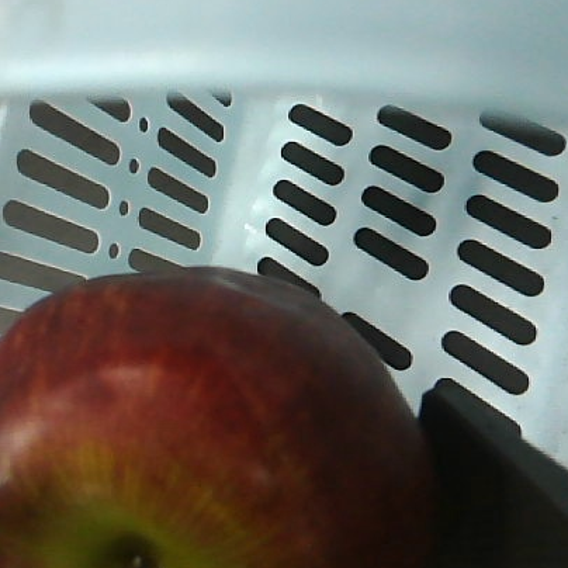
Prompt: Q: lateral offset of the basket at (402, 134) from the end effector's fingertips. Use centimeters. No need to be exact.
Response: Right: 8 cm.

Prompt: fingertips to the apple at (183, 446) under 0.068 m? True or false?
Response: True.

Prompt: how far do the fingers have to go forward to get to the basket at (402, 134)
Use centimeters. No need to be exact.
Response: 18 cm.

